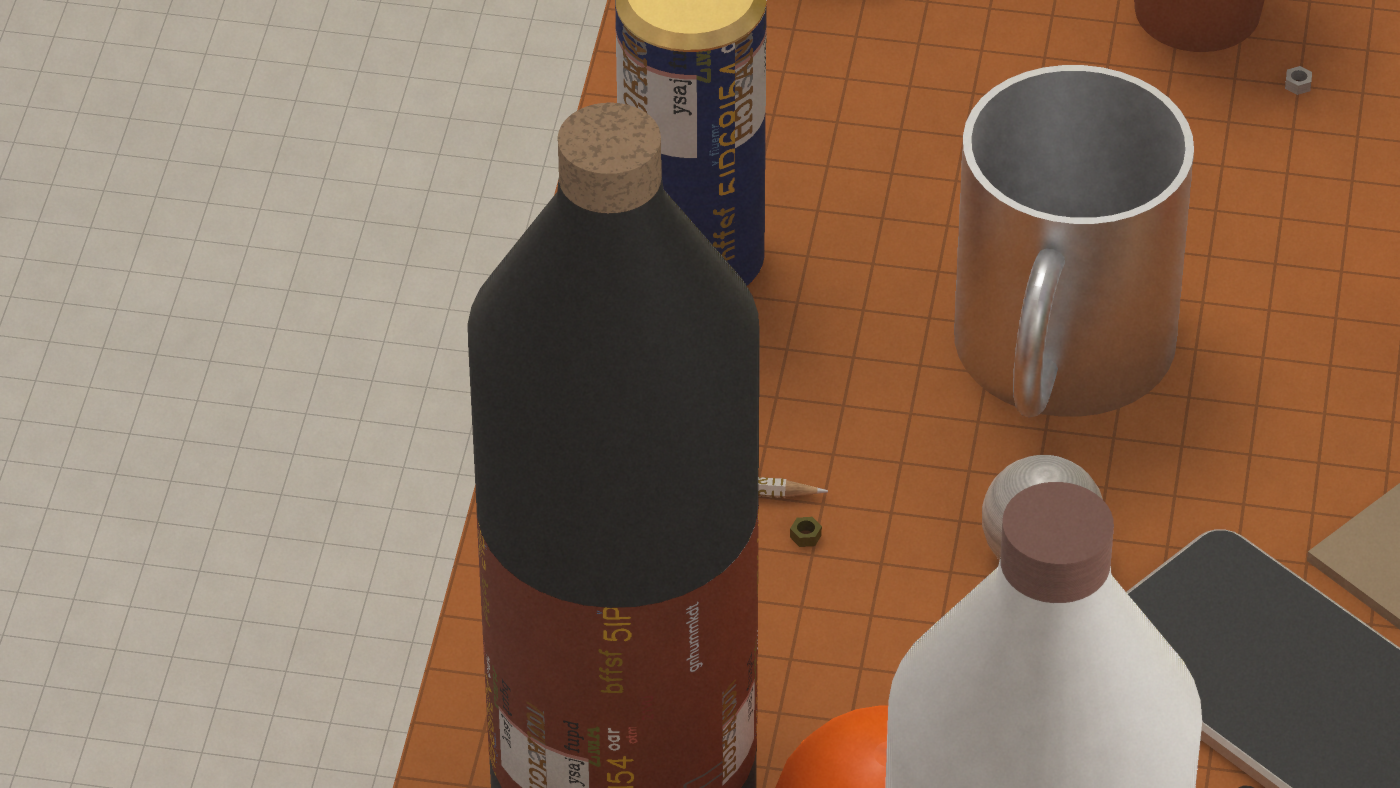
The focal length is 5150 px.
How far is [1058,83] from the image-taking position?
183.2cm

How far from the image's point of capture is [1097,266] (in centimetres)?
179.0

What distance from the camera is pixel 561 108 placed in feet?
9.752

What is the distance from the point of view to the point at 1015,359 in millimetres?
1780

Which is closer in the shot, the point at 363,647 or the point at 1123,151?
the point at 1123,151

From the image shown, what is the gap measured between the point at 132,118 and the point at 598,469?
1478 millimetres

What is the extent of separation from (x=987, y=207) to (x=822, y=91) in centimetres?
18.6

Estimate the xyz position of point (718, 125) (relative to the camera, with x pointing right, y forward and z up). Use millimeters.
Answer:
(7, 1815, 95)

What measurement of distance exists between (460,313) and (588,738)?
4.099 ft

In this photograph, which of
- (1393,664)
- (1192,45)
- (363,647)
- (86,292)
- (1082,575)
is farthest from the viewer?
(86,292)

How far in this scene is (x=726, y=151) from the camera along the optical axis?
182.6 cm

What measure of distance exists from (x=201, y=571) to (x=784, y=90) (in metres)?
0.845

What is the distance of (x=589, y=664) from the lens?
159.6 centimetres

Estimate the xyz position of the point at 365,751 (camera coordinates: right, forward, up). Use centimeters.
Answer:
(-17.1, 264.0, -18.3)

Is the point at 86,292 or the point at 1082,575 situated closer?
the point at 1082,575

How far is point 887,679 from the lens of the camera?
175.9cm

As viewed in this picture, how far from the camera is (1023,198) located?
6.132 ft
